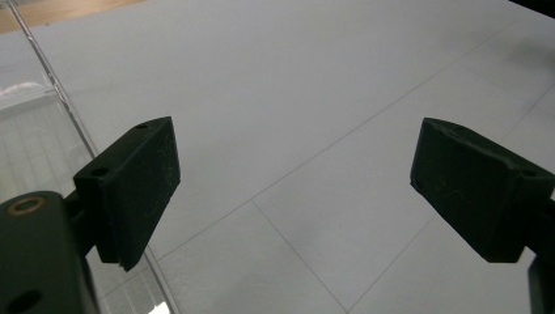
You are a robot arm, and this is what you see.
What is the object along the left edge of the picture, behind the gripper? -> It looks like a clear plastic container or tray with a straight rim.
How far does the camera sit from the spot at (314, 98)? -> 27.0 centimetres
Q: distance between the spot at (314, 98) and the surface at (322, 97)? -> 0.9 centimetres
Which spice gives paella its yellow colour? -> Saffron
Camera-wise, the surface at (225, 301) or the surface at (322, 97), which is closer? -> The surface at (225, 301)
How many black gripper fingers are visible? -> Two
how far is it the surface at (37, 102) to the surface at (225, 301) -> 22.5 centimetres
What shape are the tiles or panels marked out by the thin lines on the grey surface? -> Rectangular
